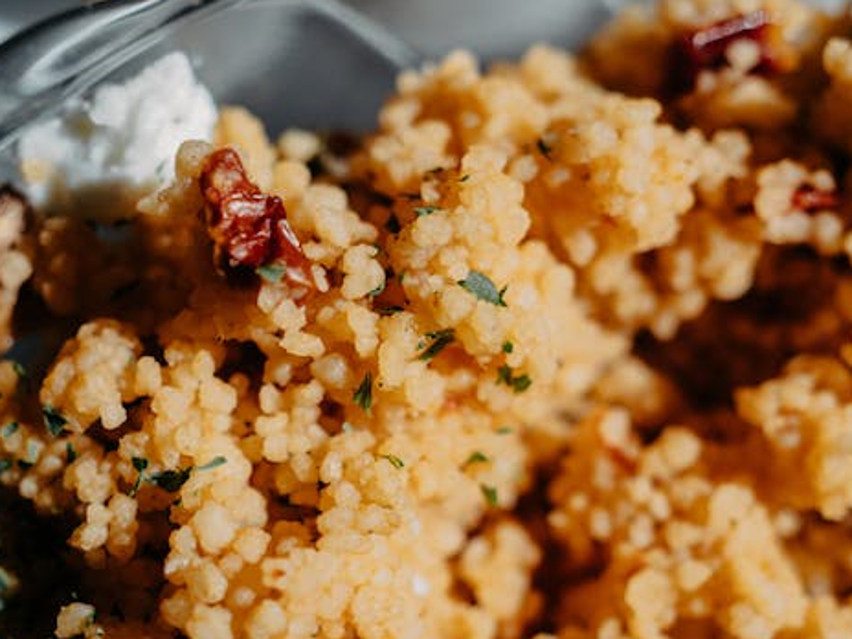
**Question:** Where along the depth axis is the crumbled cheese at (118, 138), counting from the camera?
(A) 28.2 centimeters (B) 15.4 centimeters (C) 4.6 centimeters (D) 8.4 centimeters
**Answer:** B

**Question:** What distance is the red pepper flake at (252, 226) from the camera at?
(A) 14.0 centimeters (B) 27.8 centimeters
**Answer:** A

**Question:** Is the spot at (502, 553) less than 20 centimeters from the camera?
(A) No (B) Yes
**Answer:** B

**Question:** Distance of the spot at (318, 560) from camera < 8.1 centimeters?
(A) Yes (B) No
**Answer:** B

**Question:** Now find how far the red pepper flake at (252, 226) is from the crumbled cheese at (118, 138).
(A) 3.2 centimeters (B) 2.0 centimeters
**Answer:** B

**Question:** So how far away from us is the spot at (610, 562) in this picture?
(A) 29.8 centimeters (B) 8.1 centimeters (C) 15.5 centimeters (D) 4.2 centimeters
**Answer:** C

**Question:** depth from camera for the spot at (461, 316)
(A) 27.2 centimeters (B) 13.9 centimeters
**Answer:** B

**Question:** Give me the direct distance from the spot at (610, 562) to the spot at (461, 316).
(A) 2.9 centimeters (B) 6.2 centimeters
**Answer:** A

